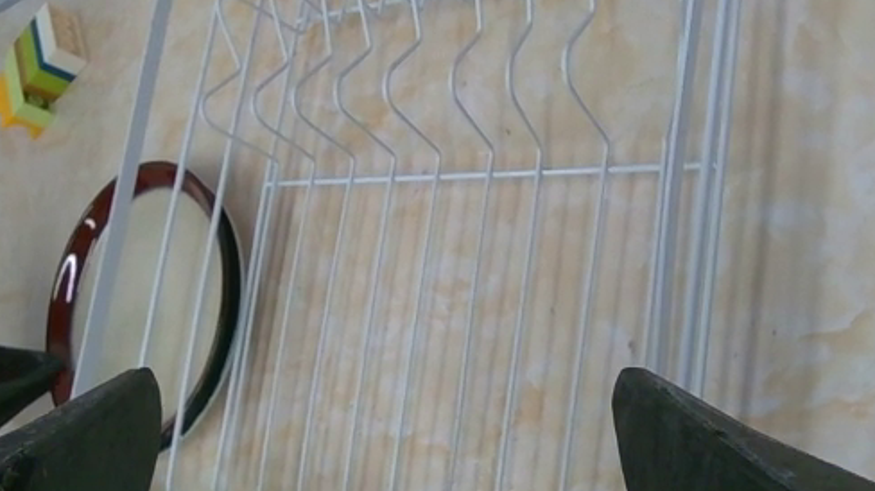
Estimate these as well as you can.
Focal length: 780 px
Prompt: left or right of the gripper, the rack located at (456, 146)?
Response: right

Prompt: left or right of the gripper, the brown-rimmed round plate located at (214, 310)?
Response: left

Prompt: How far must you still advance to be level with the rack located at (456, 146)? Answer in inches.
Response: about 10.1 inches

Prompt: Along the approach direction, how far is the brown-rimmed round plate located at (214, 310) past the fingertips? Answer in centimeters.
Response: about 24.0 centimeters

